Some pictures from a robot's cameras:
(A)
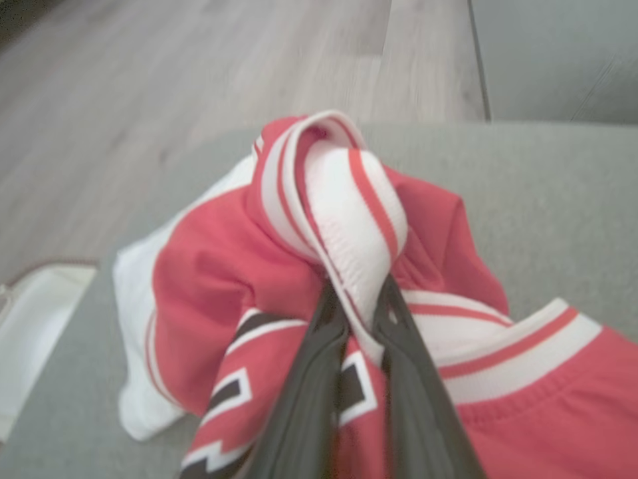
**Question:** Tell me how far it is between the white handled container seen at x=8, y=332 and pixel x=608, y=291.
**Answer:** 27.4 in or so.

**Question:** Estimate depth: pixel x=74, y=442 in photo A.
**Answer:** Approximately 6.4 in.

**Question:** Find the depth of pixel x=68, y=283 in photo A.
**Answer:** Looks like 20.8 in.

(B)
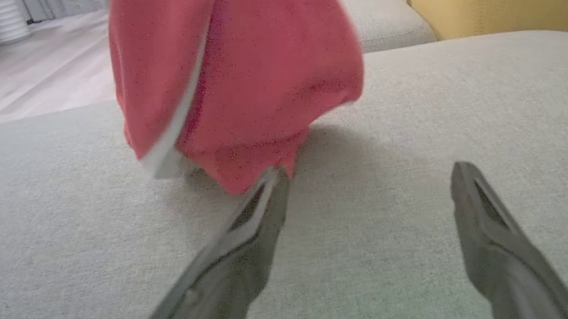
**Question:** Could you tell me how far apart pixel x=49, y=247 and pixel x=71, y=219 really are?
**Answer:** I'd say 1.0 in.

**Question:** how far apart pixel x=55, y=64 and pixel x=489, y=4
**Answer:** About 95.9 in apart.

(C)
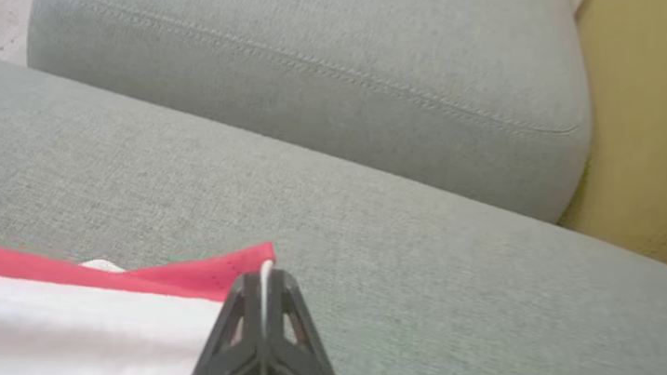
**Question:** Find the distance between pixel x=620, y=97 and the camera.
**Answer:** Around 20.4 in.

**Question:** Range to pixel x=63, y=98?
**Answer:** I'd estimate 10.3 in.

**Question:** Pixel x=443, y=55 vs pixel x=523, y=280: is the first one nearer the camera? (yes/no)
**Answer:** No

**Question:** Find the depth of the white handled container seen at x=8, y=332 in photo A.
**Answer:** Looks like 19.6 in.

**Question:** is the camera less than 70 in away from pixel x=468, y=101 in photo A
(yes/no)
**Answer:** Yes

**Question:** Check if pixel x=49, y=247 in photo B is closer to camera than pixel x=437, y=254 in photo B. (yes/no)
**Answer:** No

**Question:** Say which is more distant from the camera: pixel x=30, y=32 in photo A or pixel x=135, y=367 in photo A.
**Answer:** I'd go with pixel x=30, y=32 in photo A.

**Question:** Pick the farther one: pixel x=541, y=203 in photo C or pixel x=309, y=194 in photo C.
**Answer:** The farther one is pixel x=541, y=203 in photo C.

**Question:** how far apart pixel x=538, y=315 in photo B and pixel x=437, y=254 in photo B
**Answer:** 6.4 in or so.

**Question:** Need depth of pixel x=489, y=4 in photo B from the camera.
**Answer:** I'd estimate 23.5 in.

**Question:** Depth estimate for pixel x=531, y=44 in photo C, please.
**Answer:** Looks like 19.7 in.

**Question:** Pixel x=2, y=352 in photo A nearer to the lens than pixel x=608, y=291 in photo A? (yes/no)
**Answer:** No

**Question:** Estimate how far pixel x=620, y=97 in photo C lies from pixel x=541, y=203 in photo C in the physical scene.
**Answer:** 5.8 in or so.

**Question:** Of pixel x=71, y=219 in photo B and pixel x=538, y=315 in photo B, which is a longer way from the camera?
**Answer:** It would be pixel x=71, y=219 in photo B.

